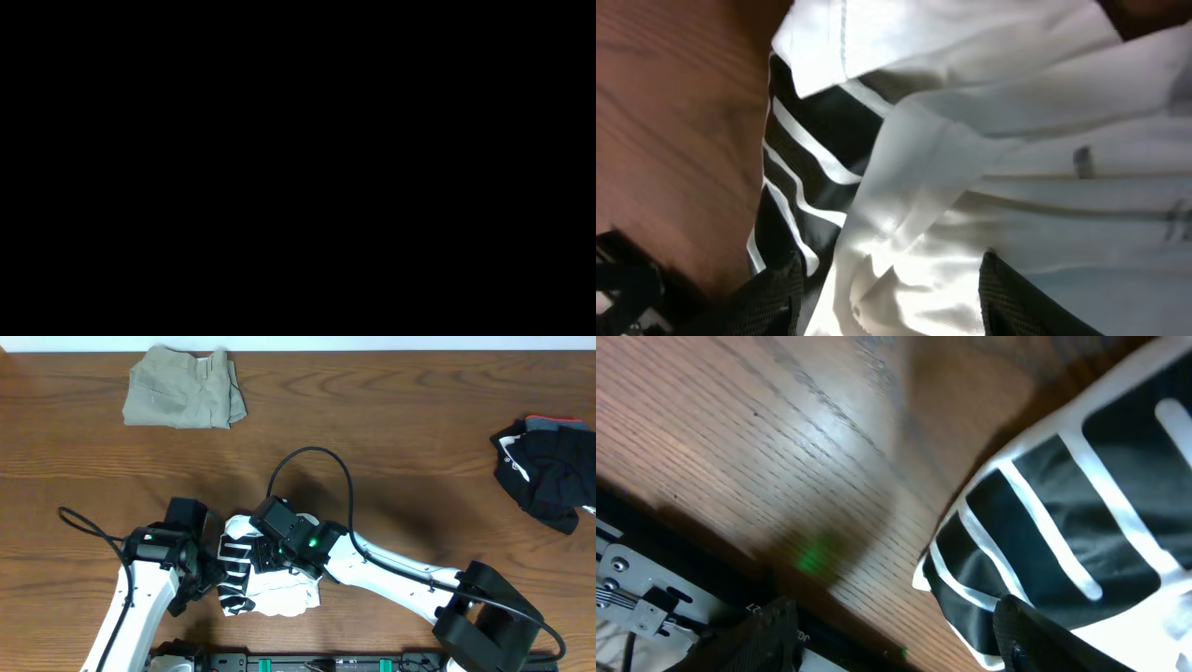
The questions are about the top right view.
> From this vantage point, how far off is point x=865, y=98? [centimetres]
11.1 cm
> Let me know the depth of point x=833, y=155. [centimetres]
11.6 cm
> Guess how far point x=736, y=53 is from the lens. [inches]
7.8 in
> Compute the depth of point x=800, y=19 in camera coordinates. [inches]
4.6 in
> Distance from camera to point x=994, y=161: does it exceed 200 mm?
nope
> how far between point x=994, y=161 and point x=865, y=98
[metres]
0.052 m
